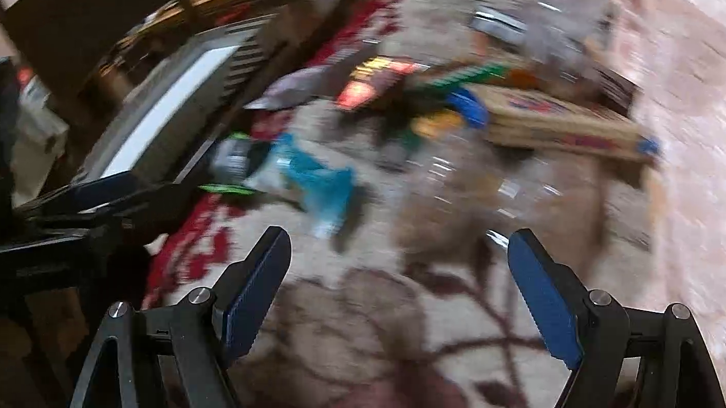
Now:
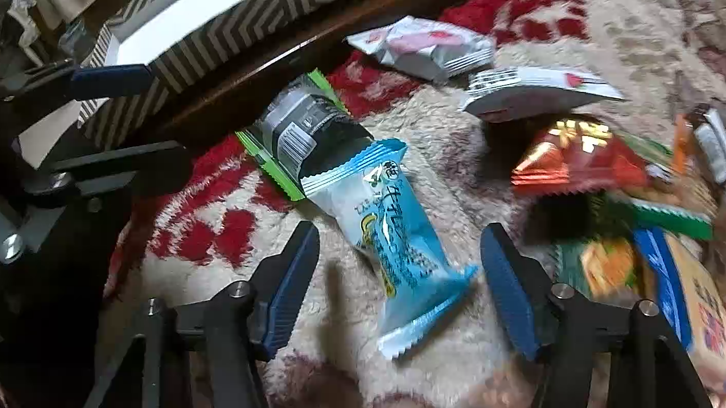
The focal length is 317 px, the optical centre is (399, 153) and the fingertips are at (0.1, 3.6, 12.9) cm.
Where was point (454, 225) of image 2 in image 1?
[340, 161]
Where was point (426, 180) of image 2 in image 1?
[315, 149]
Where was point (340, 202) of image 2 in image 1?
[268, 176]
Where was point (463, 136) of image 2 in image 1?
[328, 117]
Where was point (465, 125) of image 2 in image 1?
[328, 112]
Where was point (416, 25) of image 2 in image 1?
[288, 78]
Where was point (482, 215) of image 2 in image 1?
[352, 148]
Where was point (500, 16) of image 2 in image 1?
[338, 47]
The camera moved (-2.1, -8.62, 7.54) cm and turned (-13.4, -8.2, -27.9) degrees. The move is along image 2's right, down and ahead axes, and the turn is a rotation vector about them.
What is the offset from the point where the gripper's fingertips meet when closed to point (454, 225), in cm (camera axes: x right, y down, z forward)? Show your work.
Same point in image 1: (340, 161)
Lens distortion: small
Corrected for the turn = (340, 161) rotated by (13.4, 8.2, 27.9) degrees = (405, 71)
Parallax in y = 71 - 225 = -154 px
Pixels from centre = 71 - 153 = -82 px
Depth = (focal length · move down - pixels from centre · move ahead) / parallax = (317 · (-8.62) - (-82) · 7.54) / (-154) = (-2732.54 - (-618.28)) / (-154) = -2114.26 / (-154) = 13.7 cm
Right of the camera ≈ 2.5 cm
Down from the camera ≈ 3.2 cm
Offset = (right, down, depth) - fingertips = (2.5, 3.2, 13.7) - (0.1, 3.6, 12.9) = (2.4, -0.4, 0.8) cm
If I closed now, would that point be between the fingertips? maybe
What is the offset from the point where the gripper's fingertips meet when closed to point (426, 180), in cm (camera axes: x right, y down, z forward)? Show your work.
Same point in image 1: (315, 149)
Lens distortion: small
Corrected for the turn = (315, 149) rotated by (13.4, 8.2, 27.9) degrees = (388, 48)
Parallax in y = 48 - 180 = -132 px
Pixels from centre = 48 - 153 = -105 px
Depth = (focal length · move down - pixels from centre · move ahead) / parallax = (317 · (-8.62) - (-105) · 7.54) / (-132) = (-2732.54 - (-791.7)) / (-132) = -1940.84 / (-132) = 14.7 cm
Right of the camera = (x - centre x) · depth / focal length = (426 - 399) · 14.7 / 317 = 1.3 cm
Down from the camera = (y - centre y) · depth / focal length = (180 - 153) · 14.7 / 317 = 1.3 cm
Offset = (right, down, depth) - fingertips = (1.3, 1.3, 14.7) - (0.1, 3.6, 12.9) = (1.2, -2.3, 1.8) cm
If I closed now, would that point be between the fingertips? no
